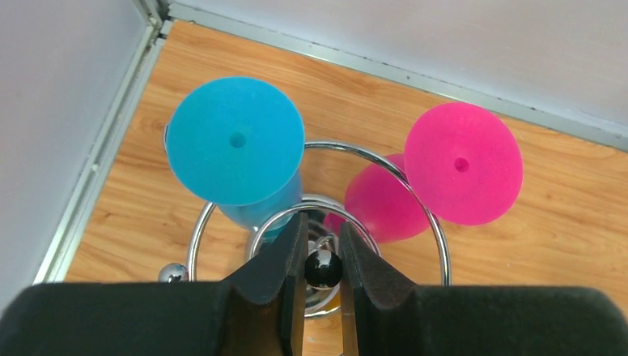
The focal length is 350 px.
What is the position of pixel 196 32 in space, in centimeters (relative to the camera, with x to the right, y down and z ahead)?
(-15.9, -19.6, 47.8)

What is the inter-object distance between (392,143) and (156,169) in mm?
299

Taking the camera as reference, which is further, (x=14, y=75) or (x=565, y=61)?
(x=565, y=61)

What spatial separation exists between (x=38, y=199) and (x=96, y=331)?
0.472 m

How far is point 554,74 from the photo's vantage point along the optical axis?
1.402 feet

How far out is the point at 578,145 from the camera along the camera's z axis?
47.8cm

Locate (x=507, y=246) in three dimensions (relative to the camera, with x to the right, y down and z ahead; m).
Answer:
(0.249, 0.088, 0.439)

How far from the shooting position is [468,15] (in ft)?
1.243

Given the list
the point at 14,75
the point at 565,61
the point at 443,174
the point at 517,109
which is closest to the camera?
the point at 443,174

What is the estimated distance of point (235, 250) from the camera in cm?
41.6

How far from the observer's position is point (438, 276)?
42.8cm

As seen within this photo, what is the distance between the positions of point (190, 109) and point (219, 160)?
32 millimetres

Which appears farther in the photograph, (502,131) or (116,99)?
(116,99)

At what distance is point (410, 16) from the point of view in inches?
15.93

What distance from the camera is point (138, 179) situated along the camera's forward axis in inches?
16.85

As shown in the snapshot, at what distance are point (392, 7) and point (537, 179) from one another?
0.298 meters

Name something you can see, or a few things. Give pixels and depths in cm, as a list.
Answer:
- black ball (324, 268): 11.6 cm

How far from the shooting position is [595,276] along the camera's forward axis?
17.20 inches
